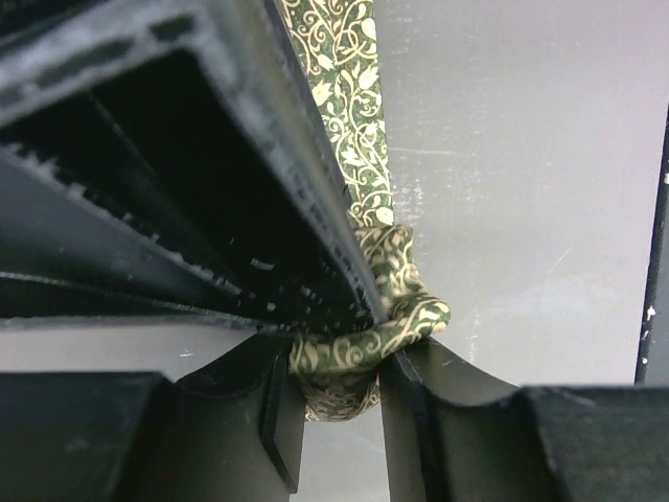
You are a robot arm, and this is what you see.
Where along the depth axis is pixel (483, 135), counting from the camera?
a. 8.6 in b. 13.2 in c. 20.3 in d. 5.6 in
d.

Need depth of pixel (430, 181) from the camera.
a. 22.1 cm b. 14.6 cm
b.

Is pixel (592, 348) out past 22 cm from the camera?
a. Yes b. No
b.

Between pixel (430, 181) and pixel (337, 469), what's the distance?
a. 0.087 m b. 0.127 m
b.

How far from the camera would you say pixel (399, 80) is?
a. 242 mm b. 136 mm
b.

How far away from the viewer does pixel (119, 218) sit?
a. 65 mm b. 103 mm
a.

